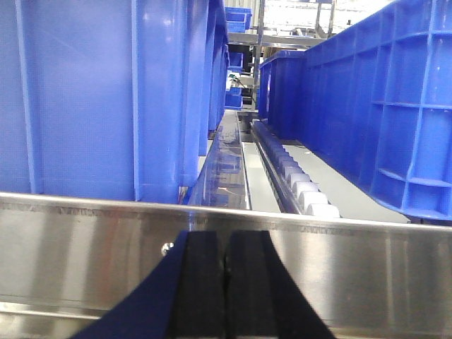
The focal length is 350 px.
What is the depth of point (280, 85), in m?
0.627
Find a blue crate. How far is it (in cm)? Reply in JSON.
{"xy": [376, 112], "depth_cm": 29.3}
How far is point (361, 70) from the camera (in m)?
0.351
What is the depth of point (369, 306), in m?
0.212
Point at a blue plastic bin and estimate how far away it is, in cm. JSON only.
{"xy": [280, 102], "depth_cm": 63.9}
